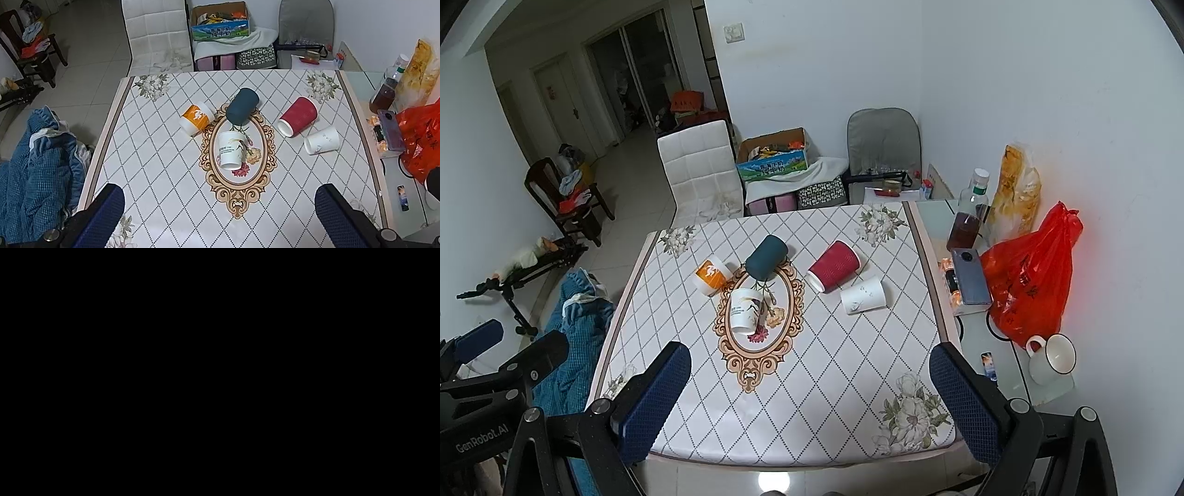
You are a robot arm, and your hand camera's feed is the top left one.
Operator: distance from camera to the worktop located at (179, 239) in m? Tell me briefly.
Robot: Depth: 0.504 m.
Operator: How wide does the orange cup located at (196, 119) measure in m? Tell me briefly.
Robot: About 0.097 m.
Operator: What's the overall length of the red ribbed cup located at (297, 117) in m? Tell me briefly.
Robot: 0.135 m or so.
